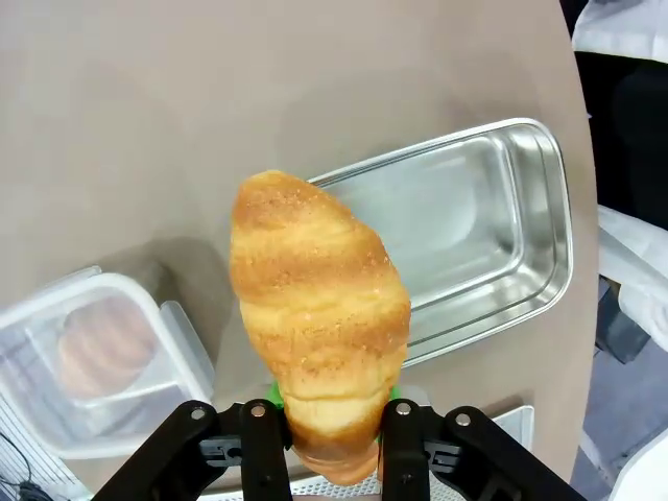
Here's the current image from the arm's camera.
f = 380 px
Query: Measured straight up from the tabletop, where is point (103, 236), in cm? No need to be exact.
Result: 0
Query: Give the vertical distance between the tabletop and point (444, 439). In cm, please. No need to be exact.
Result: 18
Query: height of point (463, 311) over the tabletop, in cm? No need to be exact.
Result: 3
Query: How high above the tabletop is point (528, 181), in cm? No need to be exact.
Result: 3
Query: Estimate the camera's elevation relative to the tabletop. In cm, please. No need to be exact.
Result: 25
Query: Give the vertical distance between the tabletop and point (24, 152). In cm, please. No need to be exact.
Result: 0
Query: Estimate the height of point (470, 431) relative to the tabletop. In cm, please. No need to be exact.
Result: 18
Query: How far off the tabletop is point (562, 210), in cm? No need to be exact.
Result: 5
